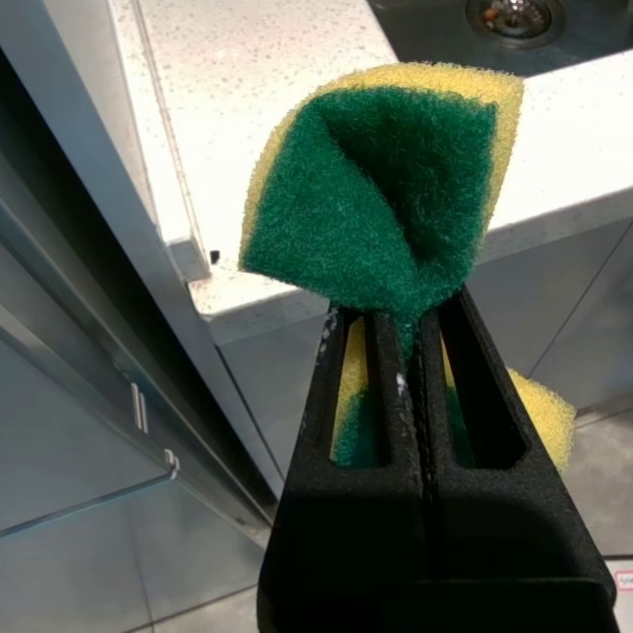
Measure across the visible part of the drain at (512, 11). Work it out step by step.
Physical size: about 11.9 cm
Edges: (466, 3), (564, 22)
Size in the image = sqrt((564 - 466)^2 + (22 - 3)^2) = 100 px
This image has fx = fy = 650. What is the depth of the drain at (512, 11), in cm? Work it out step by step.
Distance = focal length * physical size / size in the image = 650 * 11.9 / 100 = 77.3 cm
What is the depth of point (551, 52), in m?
0.745
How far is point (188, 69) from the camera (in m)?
0.416
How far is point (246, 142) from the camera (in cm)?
38.9
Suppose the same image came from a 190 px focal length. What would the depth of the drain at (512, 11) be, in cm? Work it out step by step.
Distance = focal length * physical size / size in the image = 190 * 11.9 / 100 = 22.6 cm
